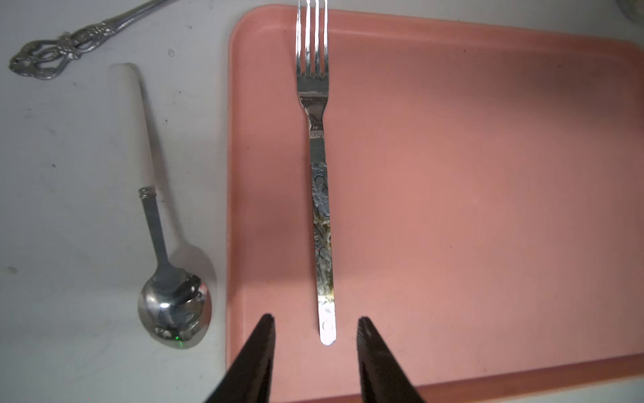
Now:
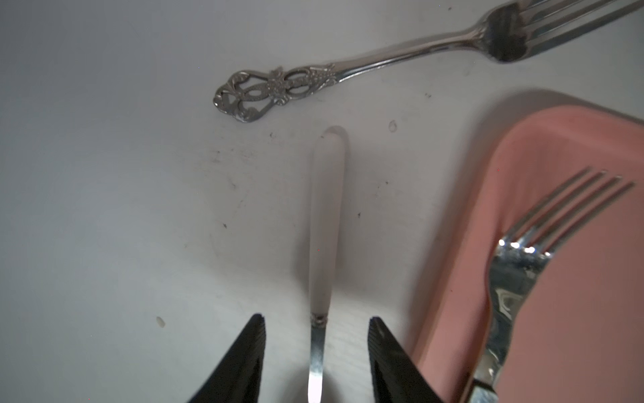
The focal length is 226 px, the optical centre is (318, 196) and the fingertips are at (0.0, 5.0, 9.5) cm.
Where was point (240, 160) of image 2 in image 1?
[52, 110]
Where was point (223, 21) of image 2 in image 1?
out of view
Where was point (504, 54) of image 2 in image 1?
out of view
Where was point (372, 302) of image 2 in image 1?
[201, 182]
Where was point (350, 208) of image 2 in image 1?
[157, 118]
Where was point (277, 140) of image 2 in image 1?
[81, 86]
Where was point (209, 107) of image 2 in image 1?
[10, 74]
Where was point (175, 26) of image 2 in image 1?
out of view
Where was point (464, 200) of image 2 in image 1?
[237, 86]
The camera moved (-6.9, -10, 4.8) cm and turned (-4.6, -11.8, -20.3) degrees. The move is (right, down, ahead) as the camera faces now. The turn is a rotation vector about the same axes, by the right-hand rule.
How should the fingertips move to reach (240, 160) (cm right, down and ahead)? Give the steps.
In image 1: (52, 110)
Lens distortion: small
Corrected for the turn = (52, 110) rotated by (4.6, 11.8, 20.3) degrees = (173, 37)
Parallax in y = 37 - 160 = -123 px
Pixels from centre = 37 - 196 = -159 px
Depth = (focal length * move down - pixels from centre * move ahead) / parallax = (226 * (-10) - (-159) * 4.8) / (-123) = (-2260 - (-763.2)) / (-123) = -1496.8 / (-123) = 12.2 cm
Right of the camera = (x - centre x) * depth / focal length = (240 - 318) * 12.2 / 226 = -4.2 cm
Down from the camera = (y - centre y) * depth / focal length = (160 - 196) * 12.2 / 226 = -1.9 cm
From the fingertips = (right, down, depth) - fingertips = (-4.2, -1.9, 12.2) - (0.0, 5.0, 9.5) = (-4.2, -6.9, 2.7) cm
Between the fingers? no
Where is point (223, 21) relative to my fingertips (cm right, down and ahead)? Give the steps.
In image 1: out of view, so can't triangulate
Depth: about 12.3 cm
Right of the camera: about -5.2 cm
Down from the camera: about -8.9 cm
From the fingertips = (right, down, depth) - fingertips = (-5.2, -8.9, 12.3) - (0.0, 5.0, 9.5) = (-5.2, -13.9, 2.8) cm
Between the fingers? no
